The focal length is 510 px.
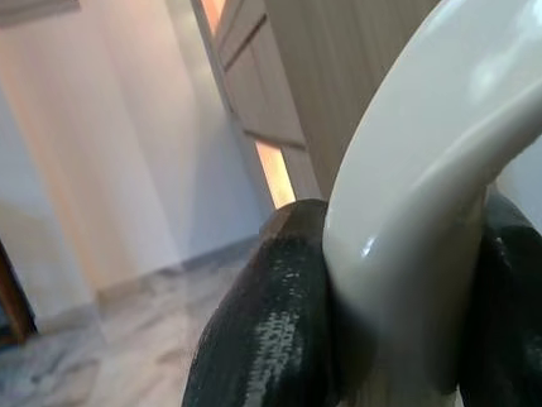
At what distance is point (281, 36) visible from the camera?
1.097 m

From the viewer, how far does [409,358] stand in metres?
0.067

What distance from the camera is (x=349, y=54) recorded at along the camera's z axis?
109.2 cm

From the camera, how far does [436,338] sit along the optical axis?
6.6cm

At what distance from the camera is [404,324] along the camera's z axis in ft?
0.208

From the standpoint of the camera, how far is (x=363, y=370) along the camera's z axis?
0.072 m

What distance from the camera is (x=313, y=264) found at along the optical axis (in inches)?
2.76
